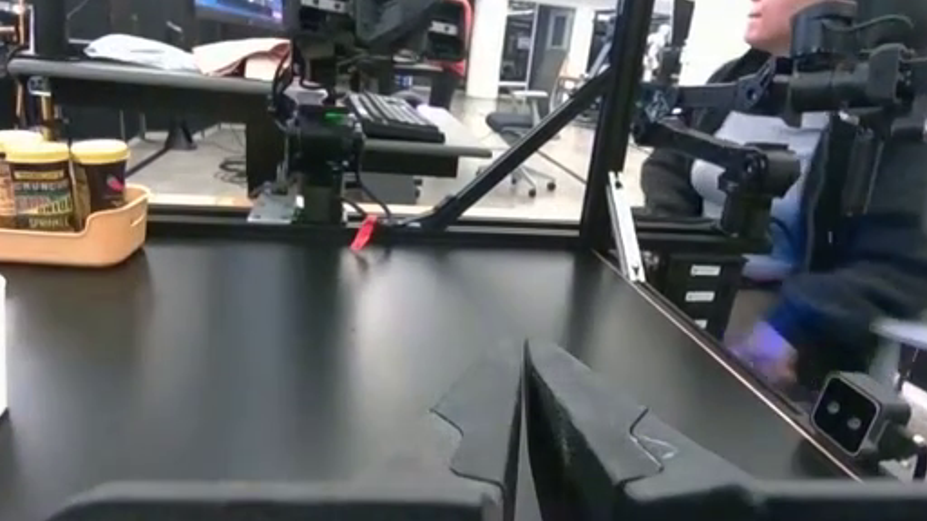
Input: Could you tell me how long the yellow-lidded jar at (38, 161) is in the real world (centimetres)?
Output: 8.2 cm
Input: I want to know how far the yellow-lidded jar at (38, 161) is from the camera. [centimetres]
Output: 54.0 cm
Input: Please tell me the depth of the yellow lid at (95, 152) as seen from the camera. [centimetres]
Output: 56.3 cm
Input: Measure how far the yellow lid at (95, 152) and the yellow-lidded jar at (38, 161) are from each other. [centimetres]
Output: 4.6 cm
